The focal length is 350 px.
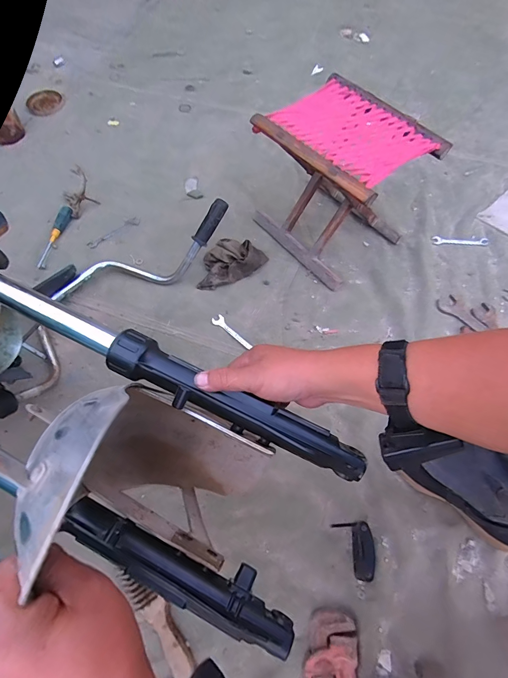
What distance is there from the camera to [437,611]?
0.581m

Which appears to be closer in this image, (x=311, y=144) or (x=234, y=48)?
(x=311, y=144)

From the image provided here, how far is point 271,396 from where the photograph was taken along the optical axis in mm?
353

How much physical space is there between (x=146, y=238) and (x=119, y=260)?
10.0 cm

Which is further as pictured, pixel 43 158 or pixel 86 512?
pixel 43 158

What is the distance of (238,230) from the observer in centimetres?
95.9

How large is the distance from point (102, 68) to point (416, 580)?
5.983 feet

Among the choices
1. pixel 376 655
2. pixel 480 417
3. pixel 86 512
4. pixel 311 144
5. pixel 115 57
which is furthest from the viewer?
pixel 115 57

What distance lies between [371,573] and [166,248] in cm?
85.3

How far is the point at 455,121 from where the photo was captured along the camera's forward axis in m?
1.181

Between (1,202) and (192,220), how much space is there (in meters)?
0.554

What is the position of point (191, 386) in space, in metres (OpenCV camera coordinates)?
(-0.064, 0.049, 0.361)

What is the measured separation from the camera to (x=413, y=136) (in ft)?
2.299

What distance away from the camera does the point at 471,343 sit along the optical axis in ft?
0.930

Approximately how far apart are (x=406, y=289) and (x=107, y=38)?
163.3 cm

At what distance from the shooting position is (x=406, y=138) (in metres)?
0.702

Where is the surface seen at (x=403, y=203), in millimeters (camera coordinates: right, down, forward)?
(424, -386, 1008)

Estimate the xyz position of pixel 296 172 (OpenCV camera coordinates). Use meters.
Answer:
(0.131, -0.514, 1.095)

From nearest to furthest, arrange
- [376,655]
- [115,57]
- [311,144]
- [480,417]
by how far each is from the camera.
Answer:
[480,417], [376,655], [311,144], [115,57]

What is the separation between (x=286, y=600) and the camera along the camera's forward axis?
1.982ft

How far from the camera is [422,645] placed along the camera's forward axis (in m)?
0.565

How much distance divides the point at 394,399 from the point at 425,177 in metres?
0.987

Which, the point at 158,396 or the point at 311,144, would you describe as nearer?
the point at 158,396
